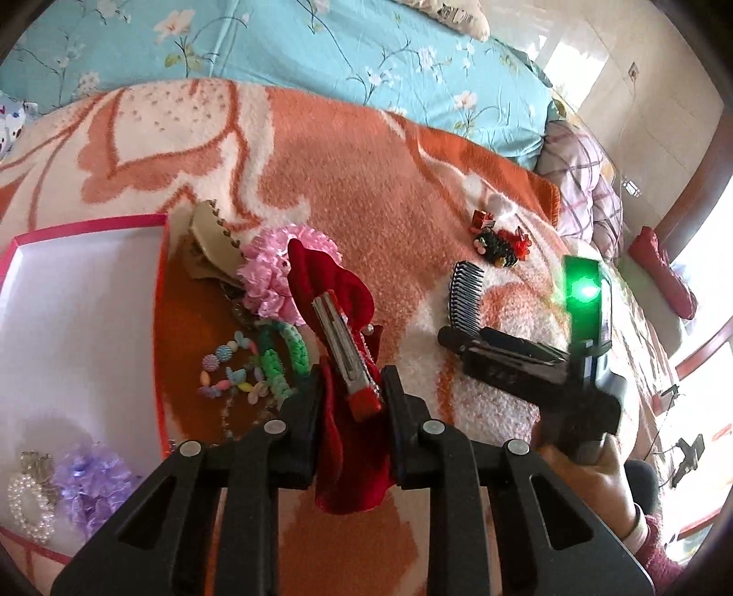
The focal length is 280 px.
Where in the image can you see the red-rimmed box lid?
(99,328)

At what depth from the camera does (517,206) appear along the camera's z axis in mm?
493

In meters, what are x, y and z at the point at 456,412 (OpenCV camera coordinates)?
(0.086, 0.092, 0.209)

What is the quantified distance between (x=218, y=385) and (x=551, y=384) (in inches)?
8.90

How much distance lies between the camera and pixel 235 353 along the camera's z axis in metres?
0.21

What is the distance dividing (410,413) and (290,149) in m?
0.38

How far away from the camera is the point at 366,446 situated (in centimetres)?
9.0

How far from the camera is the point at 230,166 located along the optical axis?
0.31 m

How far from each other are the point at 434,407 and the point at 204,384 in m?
0.18

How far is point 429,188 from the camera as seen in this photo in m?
0.39

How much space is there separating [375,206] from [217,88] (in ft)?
1.00

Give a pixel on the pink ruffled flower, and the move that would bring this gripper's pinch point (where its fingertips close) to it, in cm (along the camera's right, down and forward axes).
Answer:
[275,280], offset (-5.9, -5.0, 8.1)

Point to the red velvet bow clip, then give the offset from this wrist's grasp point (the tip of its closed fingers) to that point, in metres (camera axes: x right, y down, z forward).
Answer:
(341,321), offset (-0.004, -0.026, -0.010)

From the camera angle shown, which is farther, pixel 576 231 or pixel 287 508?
pixel 576 231

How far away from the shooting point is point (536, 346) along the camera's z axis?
8.89 inches

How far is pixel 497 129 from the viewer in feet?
1.74

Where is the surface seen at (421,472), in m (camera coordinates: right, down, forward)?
(0.018, 0.046, 0.064)

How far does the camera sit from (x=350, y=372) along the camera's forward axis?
102 mm

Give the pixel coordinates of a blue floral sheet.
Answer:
[367, 55]

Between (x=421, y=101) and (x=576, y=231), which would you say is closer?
(x=421, y=101)
